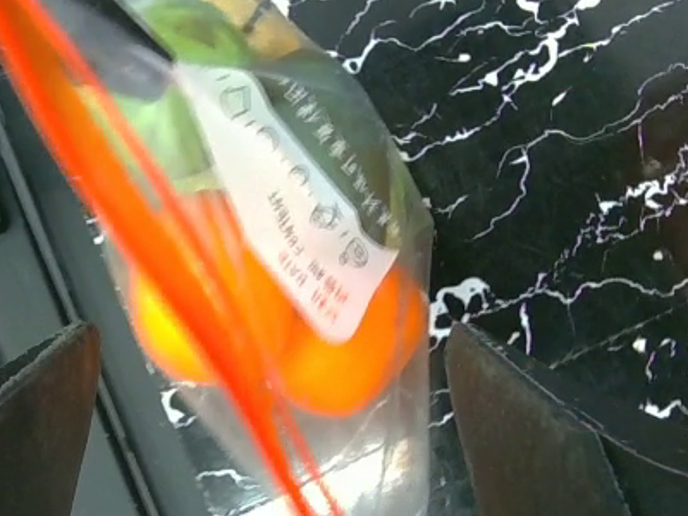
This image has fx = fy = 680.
[request] Measure how far the spot at pixel (683, 221) and the spot at pixel (141, 377) are from each other. In inches, please. Number only.
[reply] 12.7
[request] Measure the spot at pixel (117, 408) to the spot at pixel (523, 448), straight line. In inches, please. Number only.
[reply] 13.9
[request] i need the depth for the spot at pixel (117, 408)
In inches, please. Number only.
[reply] 16.2
